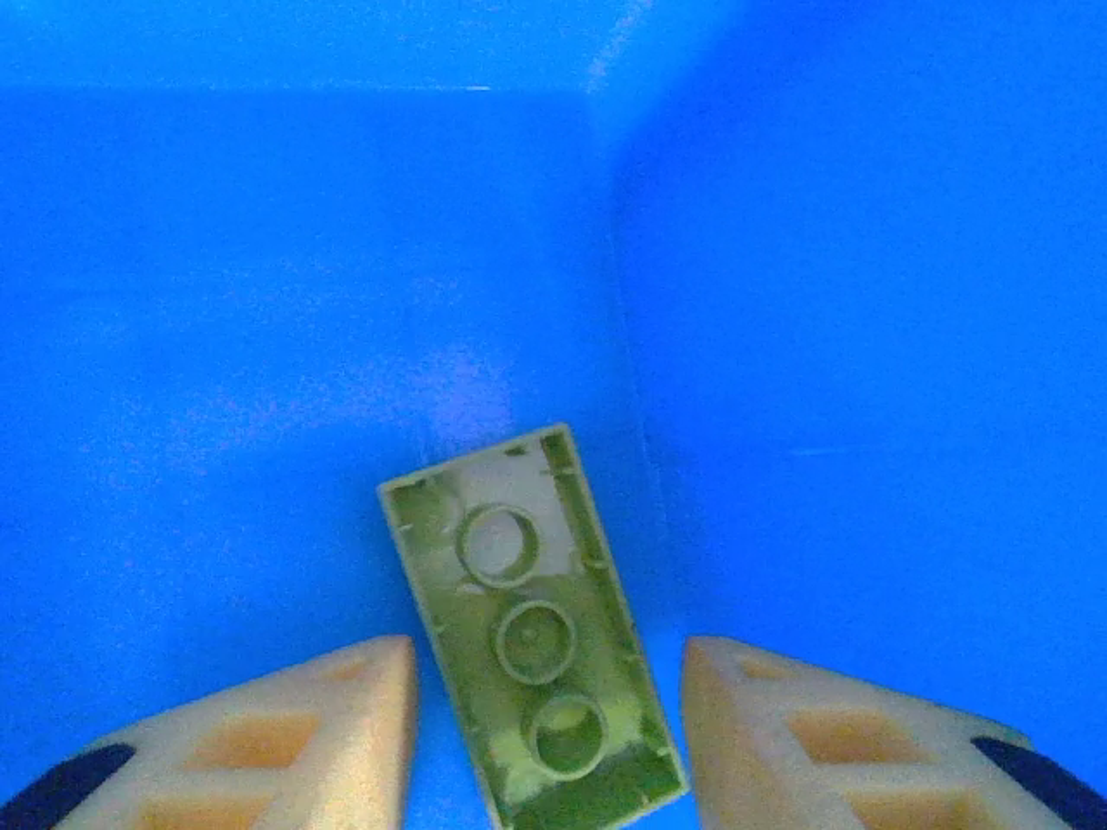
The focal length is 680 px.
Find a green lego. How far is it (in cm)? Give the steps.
Position in the image: (497, 535)
Edge pixels: (443, 674), (628, 611)
Size in pixels = √((628 - 443)² + (674 - 611)²) = 195 px
True size ≈ 2.9 cm
Distance from the camera = focal length · true size / size in pixels = 680 · 2.9 / 195 = 10.1 cm
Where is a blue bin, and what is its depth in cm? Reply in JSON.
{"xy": [329, 249], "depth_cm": 11.0}
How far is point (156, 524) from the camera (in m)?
0.10
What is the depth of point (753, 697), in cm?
7.1
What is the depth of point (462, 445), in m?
0.11
